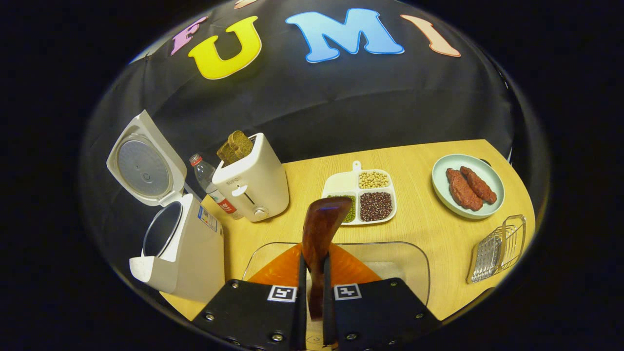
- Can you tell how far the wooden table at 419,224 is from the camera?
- 23.0 cm.
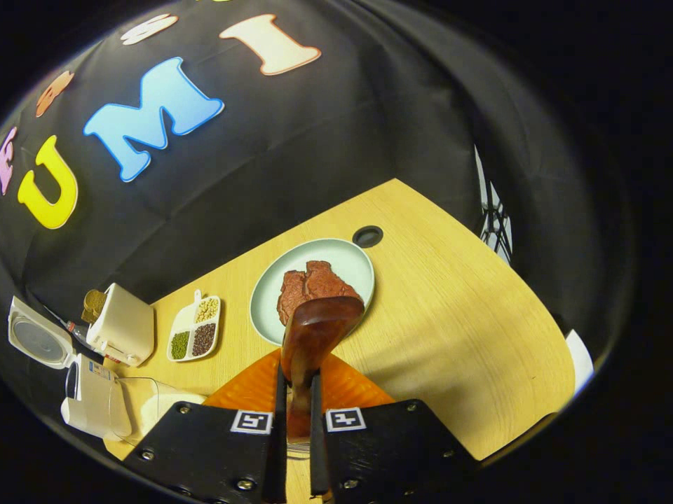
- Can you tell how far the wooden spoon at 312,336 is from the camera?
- 7.9 cm.
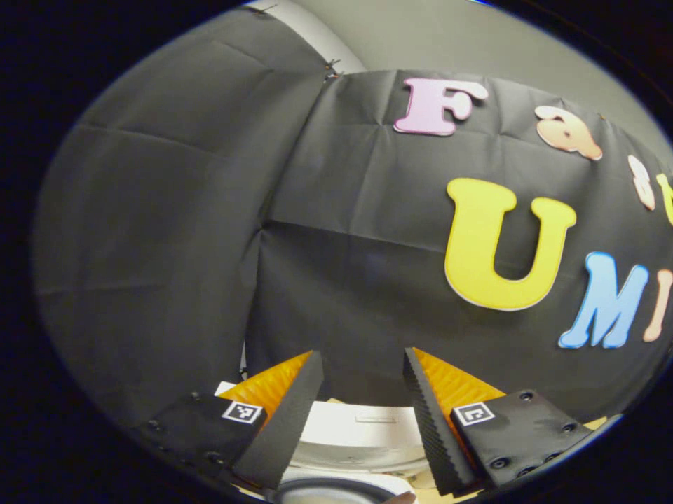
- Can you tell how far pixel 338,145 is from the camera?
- 69.7 cm.
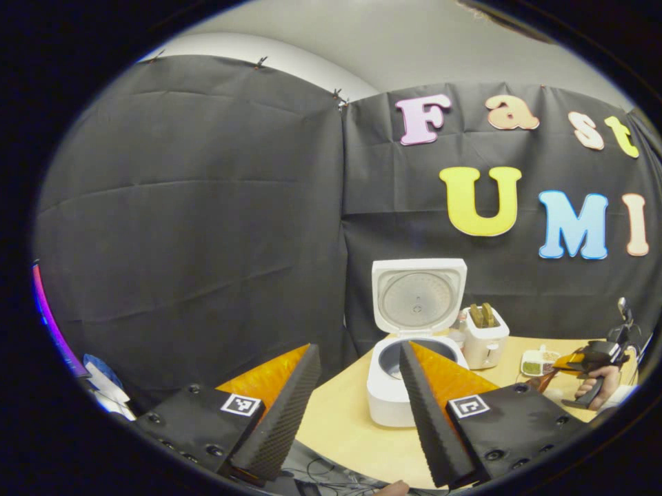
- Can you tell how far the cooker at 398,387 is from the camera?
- 35.0 cm.
